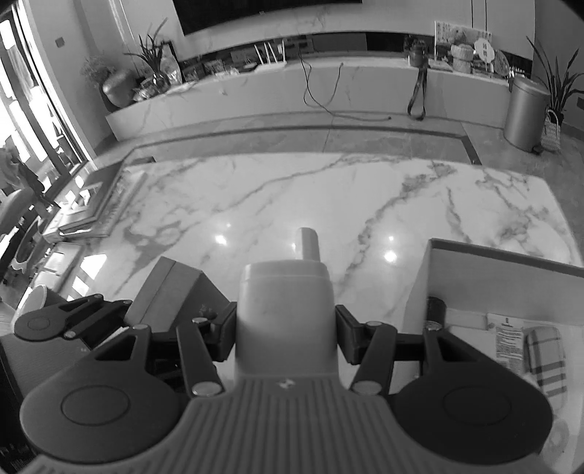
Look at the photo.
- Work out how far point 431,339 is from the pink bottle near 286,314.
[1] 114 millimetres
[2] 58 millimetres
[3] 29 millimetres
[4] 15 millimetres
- [2] 58 millimetres
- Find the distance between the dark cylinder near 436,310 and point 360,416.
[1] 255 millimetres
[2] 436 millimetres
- [1] 255 millimetres
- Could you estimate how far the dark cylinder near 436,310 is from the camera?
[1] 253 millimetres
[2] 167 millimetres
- [1] 253 millimetres
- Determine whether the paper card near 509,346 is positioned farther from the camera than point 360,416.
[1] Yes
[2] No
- [1] Yes
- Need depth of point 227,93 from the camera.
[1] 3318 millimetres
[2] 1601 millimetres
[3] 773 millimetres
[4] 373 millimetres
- [2] 1601 millimetres
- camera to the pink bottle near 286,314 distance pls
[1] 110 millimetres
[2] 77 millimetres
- [1] 110 millimetres
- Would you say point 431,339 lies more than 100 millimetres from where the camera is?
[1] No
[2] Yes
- [1] No
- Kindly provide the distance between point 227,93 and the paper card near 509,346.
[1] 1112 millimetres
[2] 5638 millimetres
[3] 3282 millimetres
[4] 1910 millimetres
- [4] 1910 millimetres
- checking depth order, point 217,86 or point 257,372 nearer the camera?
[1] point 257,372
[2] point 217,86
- [1] point 257,372
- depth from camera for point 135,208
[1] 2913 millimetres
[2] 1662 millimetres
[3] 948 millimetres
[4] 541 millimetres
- [4] 541 millimetres
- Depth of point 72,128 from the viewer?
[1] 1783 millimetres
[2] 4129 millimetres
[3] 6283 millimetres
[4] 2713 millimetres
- [1] 1783 millimetres
